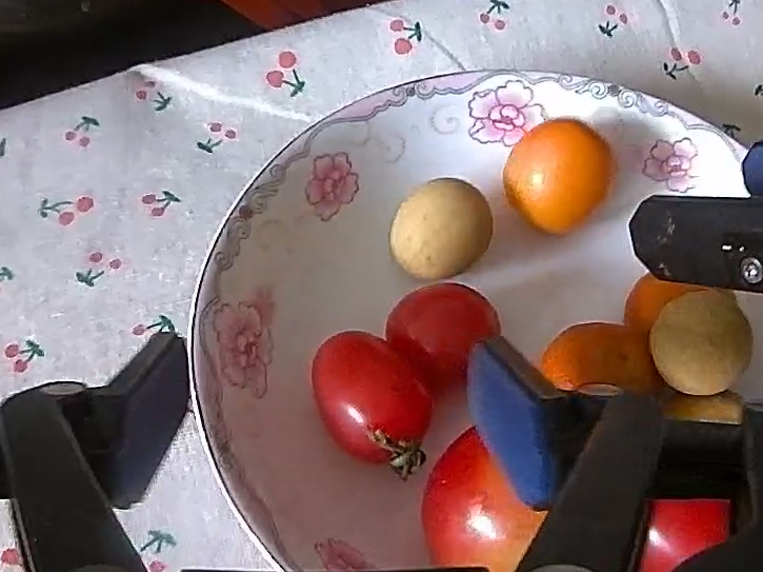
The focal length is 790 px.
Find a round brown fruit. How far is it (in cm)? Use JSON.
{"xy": [441, 230], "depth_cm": 21.2}
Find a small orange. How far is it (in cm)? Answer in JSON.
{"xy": [557, 174], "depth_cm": 21.4}
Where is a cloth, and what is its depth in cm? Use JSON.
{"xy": [23, 219], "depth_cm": 24.3}
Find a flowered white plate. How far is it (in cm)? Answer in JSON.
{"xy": [234, 261], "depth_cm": 19.4}
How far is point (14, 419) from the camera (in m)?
0.085
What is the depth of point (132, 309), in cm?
22.0
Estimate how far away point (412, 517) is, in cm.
17.0
